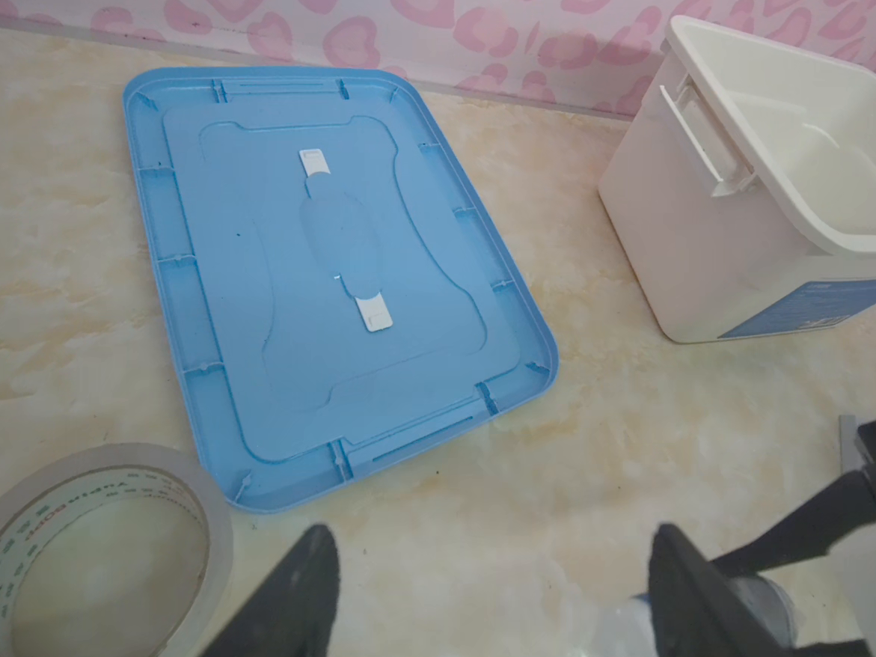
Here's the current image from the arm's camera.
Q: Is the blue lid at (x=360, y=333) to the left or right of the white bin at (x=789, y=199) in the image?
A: Left
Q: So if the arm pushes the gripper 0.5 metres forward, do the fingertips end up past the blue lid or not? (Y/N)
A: Y
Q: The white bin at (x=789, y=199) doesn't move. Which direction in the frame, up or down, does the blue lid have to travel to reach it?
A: Up
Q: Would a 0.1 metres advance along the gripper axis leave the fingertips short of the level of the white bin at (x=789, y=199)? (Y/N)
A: Y
